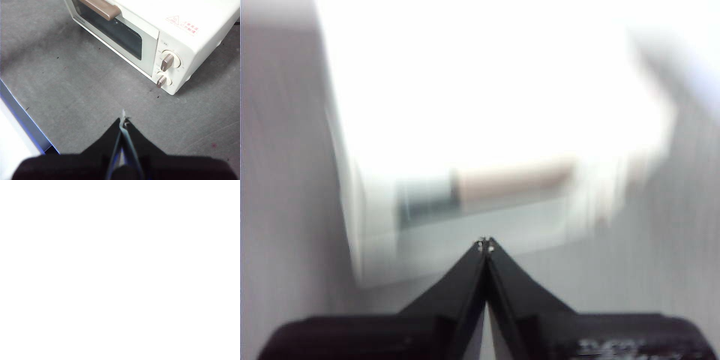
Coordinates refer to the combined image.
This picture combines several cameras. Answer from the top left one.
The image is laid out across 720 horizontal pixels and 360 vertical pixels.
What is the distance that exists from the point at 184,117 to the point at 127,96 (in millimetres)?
143

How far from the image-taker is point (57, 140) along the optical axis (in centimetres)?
39.6

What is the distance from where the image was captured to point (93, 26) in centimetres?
45.1

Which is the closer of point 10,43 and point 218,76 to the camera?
point 218,76

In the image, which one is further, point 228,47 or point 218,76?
point 228,47

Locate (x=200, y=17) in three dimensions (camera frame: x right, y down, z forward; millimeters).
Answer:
(113, -105, 248)

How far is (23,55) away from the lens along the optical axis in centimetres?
49.4

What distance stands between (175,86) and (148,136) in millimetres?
130

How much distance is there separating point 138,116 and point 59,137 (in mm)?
192

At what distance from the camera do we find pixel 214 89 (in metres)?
0.42

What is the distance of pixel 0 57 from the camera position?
19.53 inches

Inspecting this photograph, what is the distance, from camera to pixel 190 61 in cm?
25.1

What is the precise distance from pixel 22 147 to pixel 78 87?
0.19m

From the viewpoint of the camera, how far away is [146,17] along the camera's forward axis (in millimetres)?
257

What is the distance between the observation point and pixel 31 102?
17.18 inches

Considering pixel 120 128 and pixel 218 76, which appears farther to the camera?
pixel 218 76

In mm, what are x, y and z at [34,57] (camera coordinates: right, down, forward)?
(-253, -91, 488)

